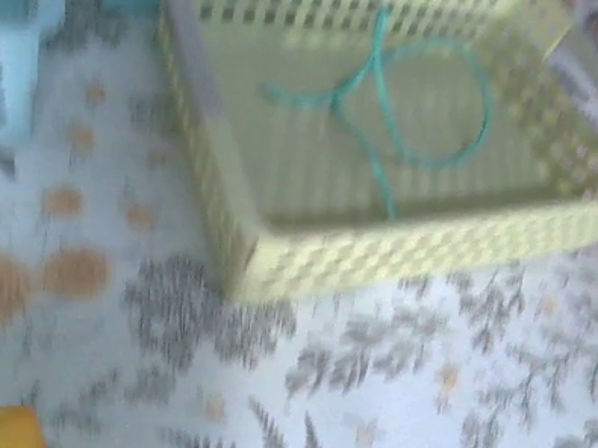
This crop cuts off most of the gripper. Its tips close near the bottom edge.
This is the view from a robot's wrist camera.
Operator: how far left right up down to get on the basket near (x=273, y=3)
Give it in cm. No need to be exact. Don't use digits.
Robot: left four centimetres / up three centimetres
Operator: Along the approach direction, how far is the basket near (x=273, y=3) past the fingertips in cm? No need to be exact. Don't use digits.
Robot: thirty-four centimetres
